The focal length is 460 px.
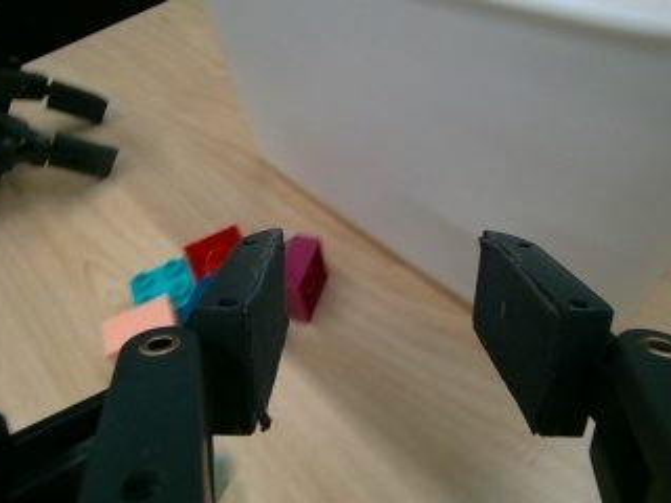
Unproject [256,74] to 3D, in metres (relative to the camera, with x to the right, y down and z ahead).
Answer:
(-0.040, -0.090, 0.232)

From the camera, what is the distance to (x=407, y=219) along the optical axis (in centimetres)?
20.6

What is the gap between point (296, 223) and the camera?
0.277 m

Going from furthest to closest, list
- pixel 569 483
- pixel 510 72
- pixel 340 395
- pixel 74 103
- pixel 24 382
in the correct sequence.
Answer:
pixel 74 103 → pixel 24 382 → pixel 340 395 → pixel 569 483 → pixel 510 72

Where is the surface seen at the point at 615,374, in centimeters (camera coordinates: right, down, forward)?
(4.2, 1.8, 6.7)

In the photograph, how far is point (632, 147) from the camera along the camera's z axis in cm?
11.0

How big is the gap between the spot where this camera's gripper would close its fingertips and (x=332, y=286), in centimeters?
13.2

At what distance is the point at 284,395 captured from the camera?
8.16 inches

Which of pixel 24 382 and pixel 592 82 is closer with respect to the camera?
pixel 592 82

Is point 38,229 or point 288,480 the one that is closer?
point 288,480

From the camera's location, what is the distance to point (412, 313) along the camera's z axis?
226 mm

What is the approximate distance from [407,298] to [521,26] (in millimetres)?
147

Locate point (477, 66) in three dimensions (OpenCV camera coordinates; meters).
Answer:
(0.039, -0.052, 0.125)

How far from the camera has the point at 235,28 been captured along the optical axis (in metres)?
0.217

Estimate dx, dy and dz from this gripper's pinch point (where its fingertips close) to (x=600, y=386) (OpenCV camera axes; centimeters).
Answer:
(3.0, 1.5, -4.2)

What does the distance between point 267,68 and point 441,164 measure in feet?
0.346

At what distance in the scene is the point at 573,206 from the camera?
0.134 m

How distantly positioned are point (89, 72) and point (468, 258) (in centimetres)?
43.2

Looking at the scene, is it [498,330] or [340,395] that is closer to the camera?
[498,330]

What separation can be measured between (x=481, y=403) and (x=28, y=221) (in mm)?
308

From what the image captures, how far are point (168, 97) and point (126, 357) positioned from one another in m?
0.379

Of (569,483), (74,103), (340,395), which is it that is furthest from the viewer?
(74,103)

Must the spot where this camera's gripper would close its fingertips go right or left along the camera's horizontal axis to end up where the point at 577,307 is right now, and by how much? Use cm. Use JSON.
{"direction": "right", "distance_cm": 2.7}

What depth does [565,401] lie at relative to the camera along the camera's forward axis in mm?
75

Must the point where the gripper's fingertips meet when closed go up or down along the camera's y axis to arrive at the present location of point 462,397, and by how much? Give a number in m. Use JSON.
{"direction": "down", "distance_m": 0.057}

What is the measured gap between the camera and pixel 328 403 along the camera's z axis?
0.202m
